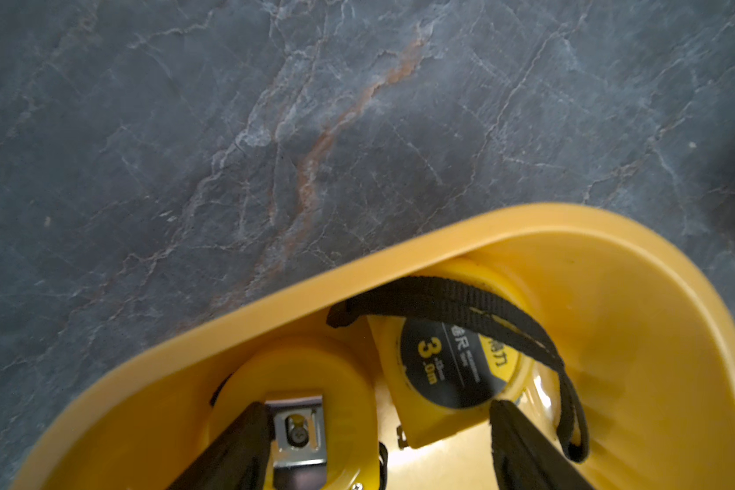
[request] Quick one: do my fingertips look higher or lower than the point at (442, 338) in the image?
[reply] Lower.
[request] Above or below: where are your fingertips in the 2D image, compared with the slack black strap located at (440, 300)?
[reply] Below.
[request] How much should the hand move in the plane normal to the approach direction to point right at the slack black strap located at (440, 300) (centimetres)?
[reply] 2 cm to the right / 4 cm up.
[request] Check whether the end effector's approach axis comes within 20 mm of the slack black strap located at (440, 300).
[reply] No.
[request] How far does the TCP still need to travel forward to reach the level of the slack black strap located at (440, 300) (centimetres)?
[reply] 1 cm.
